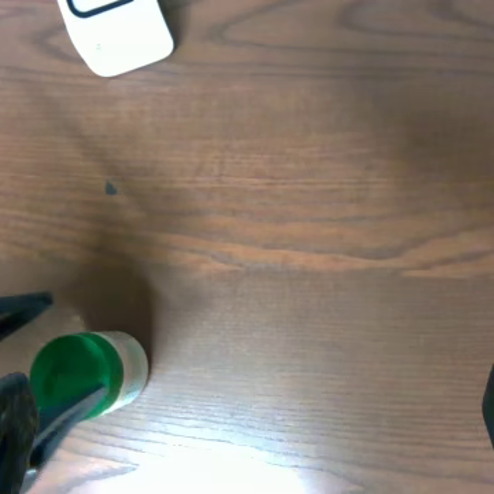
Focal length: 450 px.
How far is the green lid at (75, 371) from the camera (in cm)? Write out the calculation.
Actual size ≈ 6.4 cm
Opposite edges: (33, 362), (120, 382)
Size in the image = √((120 - 33)² + (382 - 362)²) = 89 px
Depth = focal length × actual size / size in the image = 450 × 6.4 / 89 = 32.4 cm
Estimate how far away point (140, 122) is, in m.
0.453
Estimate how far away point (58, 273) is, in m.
0.436
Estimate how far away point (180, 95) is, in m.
0.452
